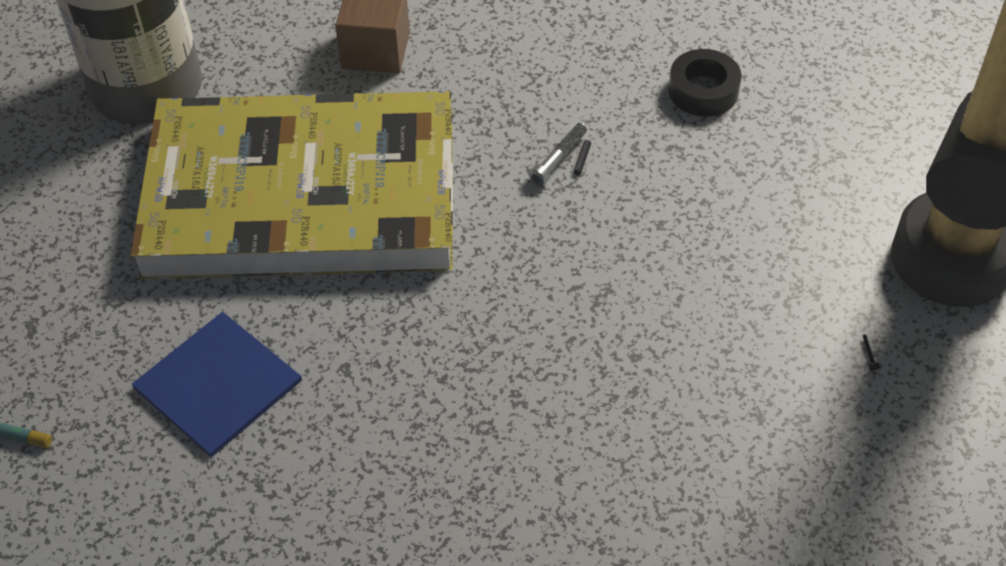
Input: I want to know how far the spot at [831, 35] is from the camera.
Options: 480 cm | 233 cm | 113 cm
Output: 113 cm
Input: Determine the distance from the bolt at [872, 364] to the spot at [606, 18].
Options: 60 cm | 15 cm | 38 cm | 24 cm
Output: 38 cm
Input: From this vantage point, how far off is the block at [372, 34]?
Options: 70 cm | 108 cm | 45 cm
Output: 108 cm
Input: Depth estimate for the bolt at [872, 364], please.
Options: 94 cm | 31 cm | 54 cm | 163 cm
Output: 94 cm
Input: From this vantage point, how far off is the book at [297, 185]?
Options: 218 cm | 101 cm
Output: 101 cm
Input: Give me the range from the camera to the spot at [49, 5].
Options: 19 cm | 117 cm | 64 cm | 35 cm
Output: 117 cm
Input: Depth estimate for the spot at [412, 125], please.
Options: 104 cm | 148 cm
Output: 104 cm
